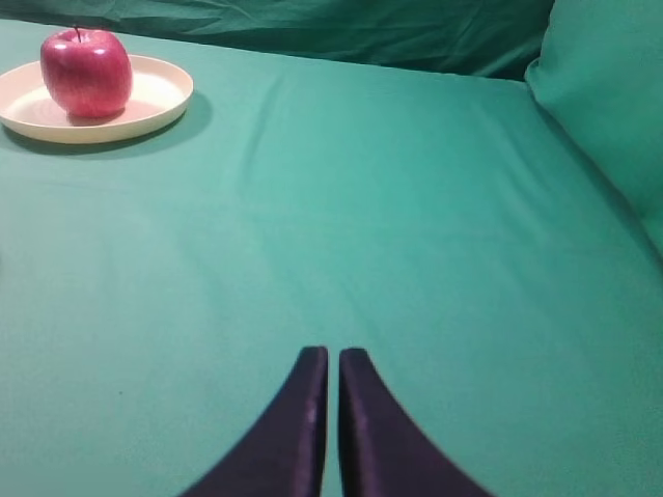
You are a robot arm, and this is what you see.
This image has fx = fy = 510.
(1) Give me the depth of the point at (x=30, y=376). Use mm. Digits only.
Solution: 265
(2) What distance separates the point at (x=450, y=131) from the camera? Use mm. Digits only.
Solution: 527
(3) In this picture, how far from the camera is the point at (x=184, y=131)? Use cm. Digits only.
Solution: 48.2
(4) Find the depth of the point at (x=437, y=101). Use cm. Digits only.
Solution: 58.6
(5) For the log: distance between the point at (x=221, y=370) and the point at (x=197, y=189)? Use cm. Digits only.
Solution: 18.1
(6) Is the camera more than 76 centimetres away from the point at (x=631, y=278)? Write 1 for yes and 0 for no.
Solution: 0
